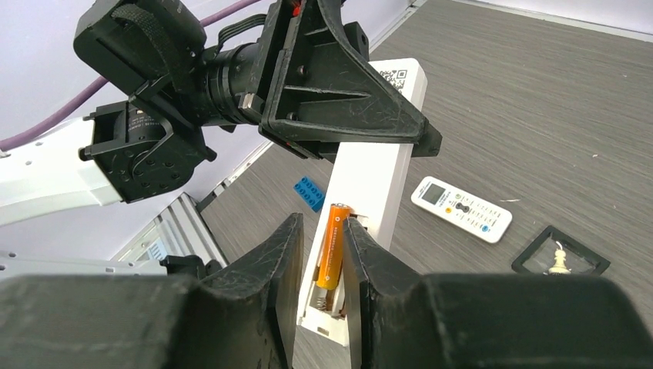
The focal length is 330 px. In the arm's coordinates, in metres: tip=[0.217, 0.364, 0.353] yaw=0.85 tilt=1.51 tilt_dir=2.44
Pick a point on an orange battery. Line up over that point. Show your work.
Orange battery: at (332, 246)
Spot straight below the gripper: (334, 237)
Error right in the picture ≈ -0.002 m
Error up in the picture ≈ -0.003 m
Picture right, in the arm's axes = (cos(yaw), sin(yaw)) = (cos(0.85), sin(0.85)) = (0.660, 0.751)
Picture up, in the arm's axes = (-sin(yaw), cos(yaw)) = (-0.751, 0.660)
Move = error right × picture right + error up × picture up = -0.002 × (0.660, 0.751) + (-0.003) × (-0.751, 0.660) = (0.001, -0.003) m
Goal = tip + move = (0.217, 0.364) + (0.001, -0.003) = (0.218, 0.361) m
Length of the move = √(0.001² + (-0.003)²) = 0.003 m
Already lined up (within 0.02 m)? 0.003 < 0.02, so yes
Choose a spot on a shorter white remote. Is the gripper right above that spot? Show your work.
Shorter white remote: at (466, 211)
Spot straight below the gripper: (334, 237)
Error right in the picture ≈ 0.075 m
Error up in the picture ≈ 0.160 m
Picture right, in the arm's axes = (cos(yaw), sin(yaw)) = (cos(0.85), sin(0.85)) = (0.660, 0.751)
Picture up, in the arm's axes = (-sin(yaw), cos(yaw)) = (-0.751, 0.660)
Move = error right × picture right + error up × picture up = 0.075 × (0.660, 0.751) + 0.160 × (-0.751, 0.660) = (-0.071, 0.162) m
Goal = tip + move = (0.217, 0.364) + (-0.071, 0.162) = (0.146, 0.526) m
Length of the move = √((-0.071)² + 0.162²) = 0.177 m
Lined up (within 0.02 m)? 0.177 ≥ 0.02, so no
